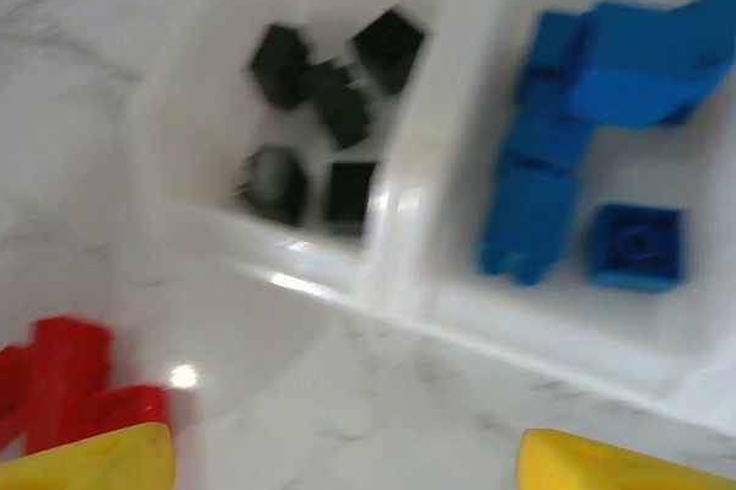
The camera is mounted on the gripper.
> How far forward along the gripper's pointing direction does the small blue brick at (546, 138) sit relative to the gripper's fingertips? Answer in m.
0.140m
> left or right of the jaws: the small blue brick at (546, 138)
Right
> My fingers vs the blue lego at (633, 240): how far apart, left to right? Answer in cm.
Right by 11.7cm
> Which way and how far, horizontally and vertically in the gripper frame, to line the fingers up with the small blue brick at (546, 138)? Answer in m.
Right by 0.084m, up by 0.036m
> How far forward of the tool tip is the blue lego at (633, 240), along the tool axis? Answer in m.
0.114m
